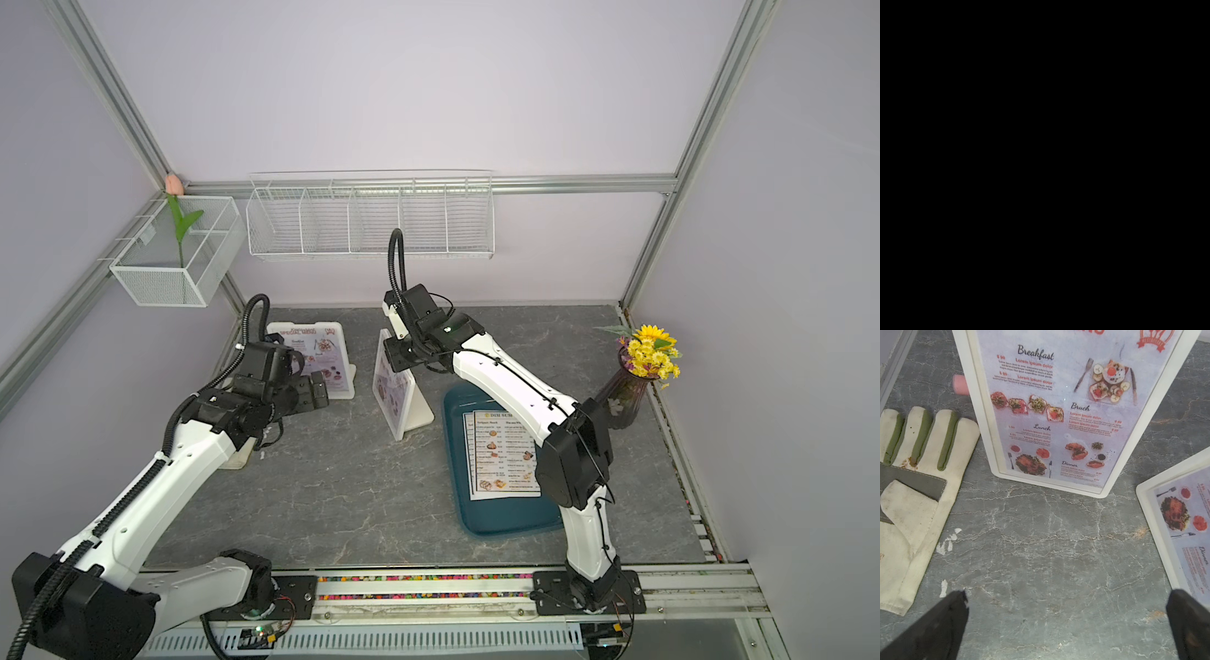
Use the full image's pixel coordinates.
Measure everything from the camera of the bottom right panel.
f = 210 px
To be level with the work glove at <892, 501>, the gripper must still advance 0.18 meters.
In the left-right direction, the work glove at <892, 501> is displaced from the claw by 0.23 meters left.
